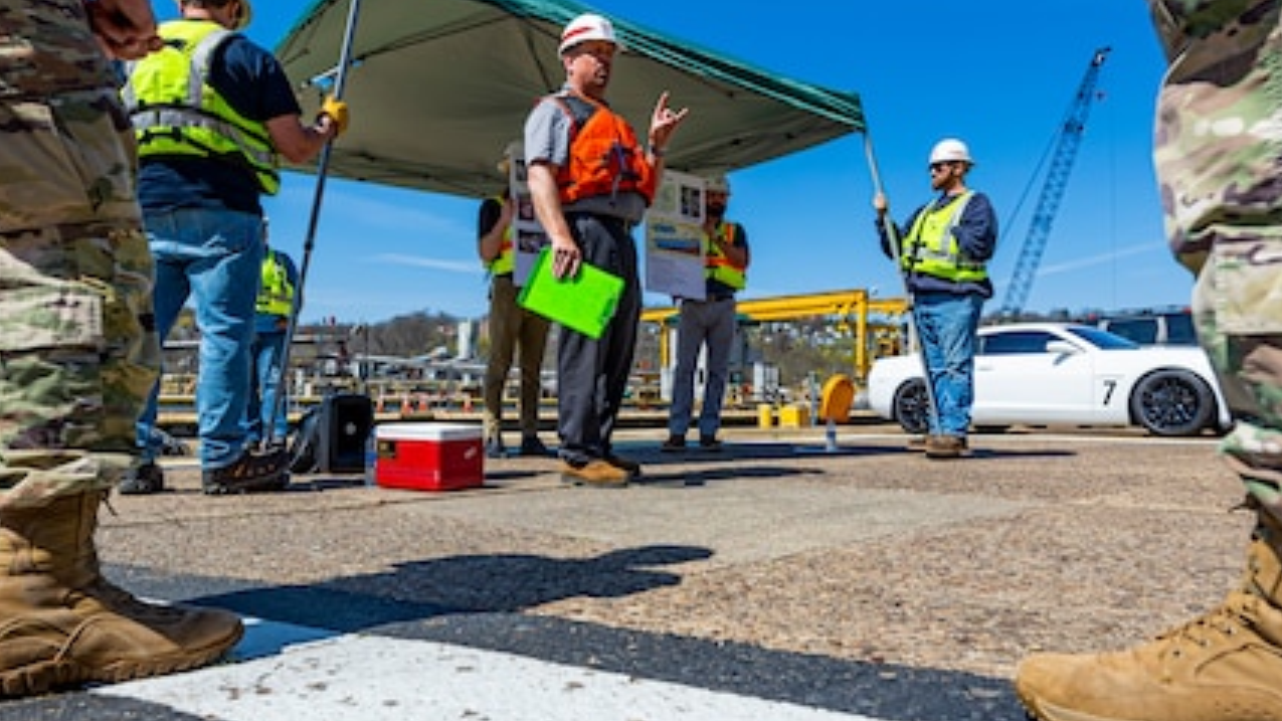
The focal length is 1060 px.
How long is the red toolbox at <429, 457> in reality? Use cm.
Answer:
34.2cm
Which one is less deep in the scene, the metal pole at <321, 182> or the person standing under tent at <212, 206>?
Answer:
The person standing under tent
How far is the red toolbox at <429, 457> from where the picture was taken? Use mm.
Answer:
3412mm
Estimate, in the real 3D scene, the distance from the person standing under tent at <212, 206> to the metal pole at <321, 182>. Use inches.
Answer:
29.3in
